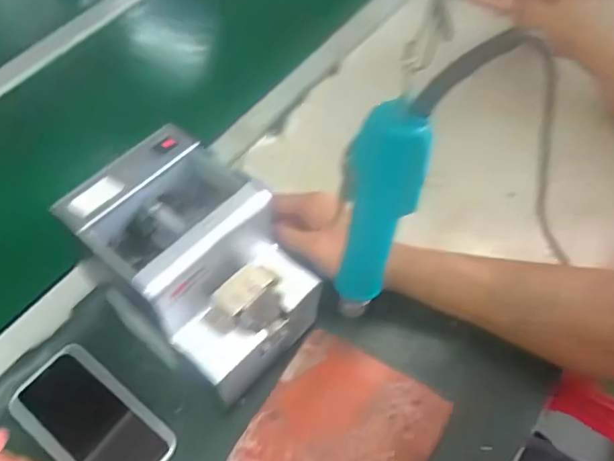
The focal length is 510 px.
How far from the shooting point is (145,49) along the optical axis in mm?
1413

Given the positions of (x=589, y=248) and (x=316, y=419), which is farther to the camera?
(x=589, y=248)

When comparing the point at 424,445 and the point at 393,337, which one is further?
the point at 393,337

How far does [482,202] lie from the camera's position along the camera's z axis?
617mm

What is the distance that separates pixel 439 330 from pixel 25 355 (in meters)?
0.399

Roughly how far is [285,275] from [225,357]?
90 mm

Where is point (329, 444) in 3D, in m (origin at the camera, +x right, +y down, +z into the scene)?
(0.017, 0.166, 0.387)

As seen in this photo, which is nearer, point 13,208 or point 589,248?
point 589,248

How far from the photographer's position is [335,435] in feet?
1.283

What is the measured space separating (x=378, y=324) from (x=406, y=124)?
26.2 cm

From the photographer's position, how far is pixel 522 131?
55.0 centimetres

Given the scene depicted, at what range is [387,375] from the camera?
42.6cm

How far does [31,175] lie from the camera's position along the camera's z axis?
1160 millimetres

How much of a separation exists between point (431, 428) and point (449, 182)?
0.293 metres

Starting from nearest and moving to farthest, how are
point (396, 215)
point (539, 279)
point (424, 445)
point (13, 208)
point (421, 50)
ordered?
point (396, 215) → point (424, 445) → point (539, 279) → point (421, 50) → point (13, 208)

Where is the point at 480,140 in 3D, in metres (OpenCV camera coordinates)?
(0.172, -0.088, 0.557)

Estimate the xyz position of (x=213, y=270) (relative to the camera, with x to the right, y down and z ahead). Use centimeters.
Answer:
(-7.8, 3.3, 41.8)

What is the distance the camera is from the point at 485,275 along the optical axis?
1.545 ft

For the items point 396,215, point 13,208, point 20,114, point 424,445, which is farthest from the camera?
point 13,208

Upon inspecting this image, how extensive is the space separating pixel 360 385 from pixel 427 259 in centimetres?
13.5

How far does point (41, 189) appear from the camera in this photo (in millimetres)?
1186

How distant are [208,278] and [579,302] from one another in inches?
12.14

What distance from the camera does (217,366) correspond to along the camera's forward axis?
383 mm
